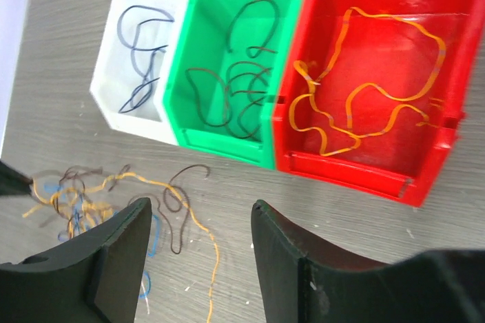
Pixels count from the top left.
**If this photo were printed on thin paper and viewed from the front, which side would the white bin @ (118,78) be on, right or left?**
Left.

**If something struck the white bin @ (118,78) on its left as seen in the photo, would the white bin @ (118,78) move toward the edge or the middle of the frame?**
The middle.

